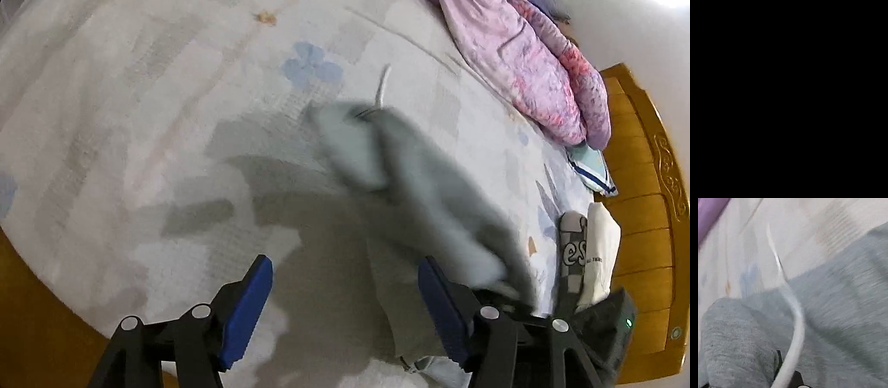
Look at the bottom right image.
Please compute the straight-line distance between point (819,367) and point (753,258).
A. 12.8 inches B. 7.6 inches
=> A
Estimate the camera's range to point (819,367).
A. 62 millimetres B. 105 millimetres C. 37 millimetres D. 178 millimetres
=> D
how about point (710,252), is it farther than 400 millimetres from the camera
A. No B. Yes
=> B
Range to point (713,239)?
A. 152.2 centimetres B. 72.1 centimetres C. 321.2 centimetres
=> B
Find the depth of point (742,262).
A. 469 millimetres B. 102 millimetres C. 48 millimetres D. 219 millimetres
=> A
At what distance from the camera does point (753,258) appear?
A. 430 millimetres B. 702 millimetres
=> A
